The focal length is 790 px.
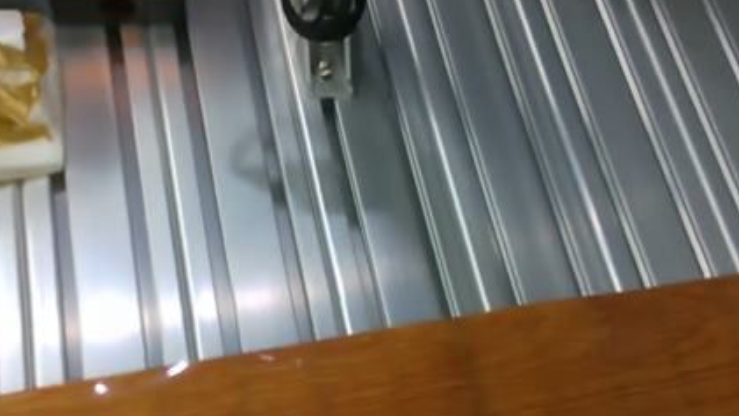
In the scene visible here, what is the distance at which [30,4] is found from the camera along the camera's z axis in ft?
1.457

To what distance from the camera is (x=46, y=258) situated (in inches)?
16.10

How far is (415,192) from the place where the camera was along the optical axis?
1.536 ft

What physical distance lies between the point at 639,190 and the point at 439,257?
137mm

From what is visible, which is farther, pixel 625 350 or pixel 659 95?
pixel 659 95

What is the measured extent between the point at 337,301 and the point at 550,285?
4.85 inches

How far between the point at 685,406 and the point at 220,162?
289mm

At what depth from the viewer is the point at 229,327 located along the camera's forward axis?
41.2 centimetres

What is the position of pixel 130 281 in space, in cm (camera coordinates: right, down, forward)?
(-12.7, 3.9, 41.2)

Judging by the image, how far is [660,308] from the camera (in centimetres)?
46.0

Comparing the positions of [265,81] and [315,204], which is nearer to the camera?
[315,204]

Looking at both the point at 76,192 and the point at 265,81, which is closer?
the point at 76,192

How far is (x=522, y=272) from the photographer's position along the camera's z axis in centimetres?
45.8

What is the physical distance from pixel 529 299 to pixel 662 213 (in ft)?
0.350

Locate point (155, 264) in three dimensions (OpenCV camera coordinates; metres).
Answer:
(-0.115, 0.030, 0.419)

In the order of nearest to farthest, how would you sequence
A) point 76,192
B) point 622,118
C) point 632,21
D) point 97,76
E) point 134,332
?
point 134,332
point 76,192
point 97,76
point 622,118
point 632,21

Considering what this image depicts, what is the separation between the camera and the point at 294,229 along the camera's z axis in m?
0.443

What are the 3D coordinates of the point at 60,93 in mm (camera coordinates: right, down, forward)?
(-171, -63, 432)

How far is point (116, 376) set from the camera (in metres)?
0.387

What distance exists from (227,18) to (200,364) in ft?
0.723

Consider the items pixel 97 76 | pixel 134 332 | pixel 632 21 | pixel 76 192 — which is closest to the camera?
pixel 134 332

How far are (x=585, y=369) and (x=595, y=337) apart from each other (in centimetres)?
2.0

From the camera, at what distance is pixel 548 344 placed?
436mm
